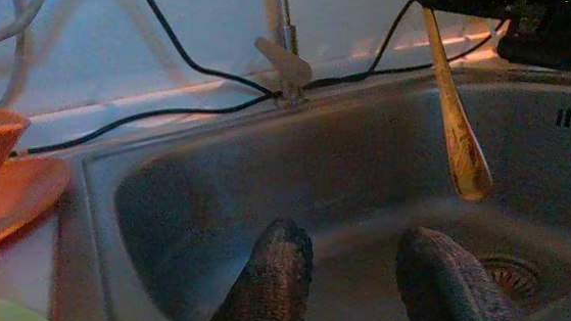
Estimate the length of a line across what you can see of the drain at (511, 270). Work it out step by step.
Physical size ≈ 7.1 cm
Endpoints: (497, 255), (538, 300)
Apparent size = √((538 − 497)² + (300 − 255)²) = 61 px
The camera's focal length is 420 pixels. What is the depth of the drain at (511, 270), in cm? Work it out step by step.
Distance = focal length × physical size ÷ apparent size = 420 × 7.1 ÷ 61 = 48.9 cm
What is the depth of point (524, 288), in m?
0.456
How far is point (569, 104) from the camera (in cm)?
44.4
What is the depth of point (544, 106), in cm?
46.6
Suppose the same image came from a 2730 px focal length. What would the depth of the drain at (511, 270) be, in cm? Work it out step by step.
Distance = focal length × physical size ÷ apparent size = 2730 × 7.1 ÷ 61 = 317.8 cm
